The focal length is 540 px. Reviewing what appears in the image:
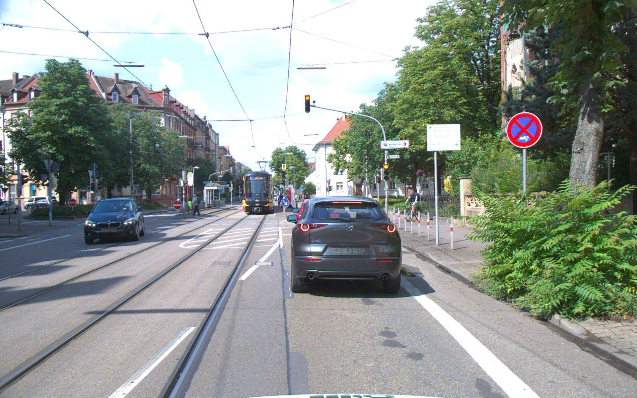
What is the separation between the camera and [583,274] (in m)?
6.87

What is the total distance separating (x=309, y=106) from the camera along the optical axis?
91.4 ft

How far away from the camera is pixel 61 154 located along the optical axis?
151ft

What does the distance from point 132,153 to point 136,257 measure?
2000 inches

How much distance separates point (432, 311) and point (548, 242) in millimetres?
1850

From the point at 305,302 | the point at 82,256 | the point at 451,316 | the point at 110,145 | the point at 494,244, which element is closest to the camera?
the point at 451,316

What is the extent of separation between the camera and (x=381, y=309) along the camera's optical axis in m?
7.68

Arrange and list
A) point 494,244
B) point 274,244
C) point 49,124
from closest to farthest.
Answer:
1. point 494,244
2. point 274,244
3. point 49,124

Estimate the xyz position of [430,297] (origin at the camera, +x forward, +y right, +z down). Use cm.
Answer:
(846, 169, 153)

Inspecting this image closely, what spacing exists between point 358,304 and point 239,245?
368 inches

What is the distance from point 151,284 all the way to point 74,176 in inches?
1847

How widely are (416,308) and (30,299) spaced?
605 cm

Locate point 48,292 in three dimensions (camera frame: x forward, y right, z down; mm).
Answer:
(8968, -4602, 1544)

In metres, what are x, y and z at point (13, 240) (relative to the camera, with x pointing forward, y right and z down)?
(23.55, -13.64, 1.87)

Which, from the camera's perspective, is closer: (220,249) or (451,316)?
(451,316)

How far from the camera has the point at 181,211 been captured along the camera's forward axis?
44.3 m

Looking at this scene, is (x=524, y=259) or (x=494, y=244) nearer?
(x=524, y=259)

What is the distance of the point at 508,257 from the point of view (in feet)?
27.9

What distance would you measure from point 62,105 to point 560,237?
47393mm

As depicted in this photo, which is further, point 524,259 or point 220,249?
point 220,249

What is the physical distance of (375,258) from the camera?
8.08 metres

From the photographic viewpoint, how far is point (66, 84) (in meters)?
47.3

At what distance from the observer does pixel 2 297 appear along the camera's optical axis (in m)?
8.68
